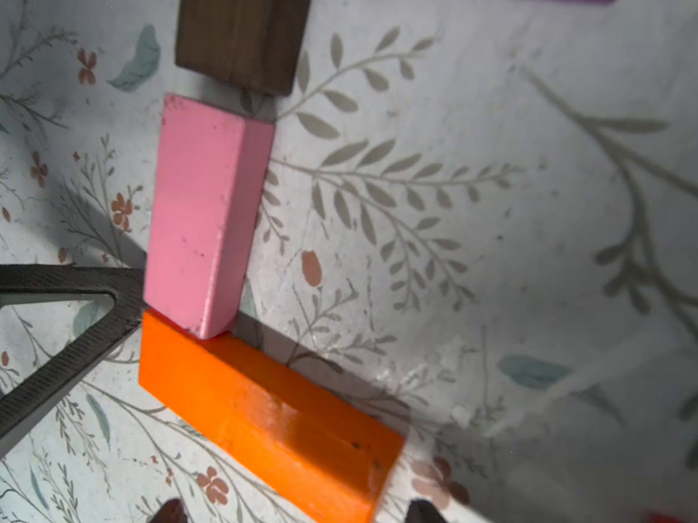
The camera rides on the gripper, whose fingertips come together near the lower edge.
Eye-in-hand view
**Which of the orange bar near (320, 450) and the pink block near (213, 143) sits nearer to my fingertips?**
orange bar

